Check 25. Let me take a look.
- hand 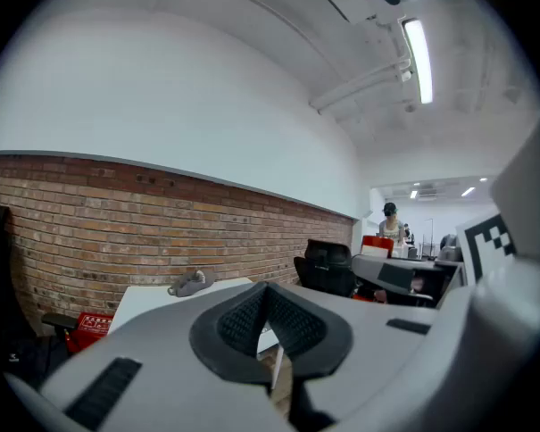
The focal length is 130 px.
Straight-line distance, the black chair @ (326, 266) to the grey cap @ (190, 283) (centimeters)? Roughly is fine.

83 cm

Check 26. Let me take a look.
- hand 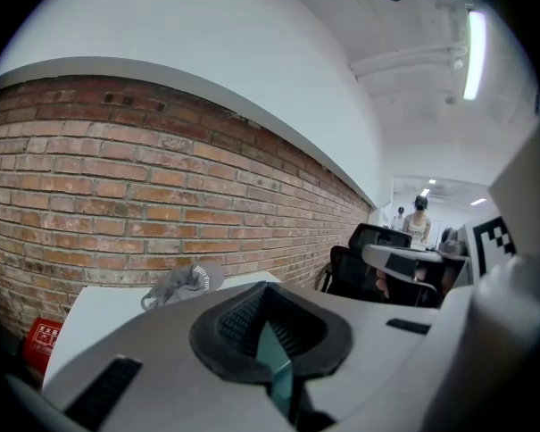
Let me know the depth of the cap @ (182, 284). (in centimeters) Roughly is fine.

36 cm

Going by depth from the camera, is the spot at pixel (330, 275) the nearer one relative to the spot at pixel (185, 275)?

No

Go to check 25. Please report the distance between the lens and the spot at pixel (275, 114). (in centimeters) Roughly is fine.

106 cm

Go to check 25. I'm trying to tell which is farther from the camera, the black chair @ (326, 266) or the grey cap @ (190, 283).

The black chair

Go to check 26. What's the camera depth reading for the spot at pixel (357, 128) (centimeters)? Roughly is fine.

100 cm

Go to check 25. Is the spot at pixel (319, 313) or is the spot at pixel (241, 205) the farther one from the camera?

The spot at pixel (241, 205)

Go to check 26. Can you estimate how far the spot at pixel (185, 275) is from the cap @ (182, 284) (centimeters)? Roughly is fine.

3 cm

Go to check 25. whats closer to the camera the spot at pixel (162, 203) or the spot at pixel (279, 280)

The spot at pixel (162, 203)

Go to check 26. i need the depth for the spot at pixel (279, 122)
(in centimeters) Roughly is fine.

46 cm

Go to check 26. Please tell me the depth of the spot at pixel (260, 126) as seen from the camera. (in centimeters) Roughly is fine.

54 cm

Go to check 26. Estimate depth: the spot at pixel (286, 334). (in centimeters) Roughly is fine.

7 cm

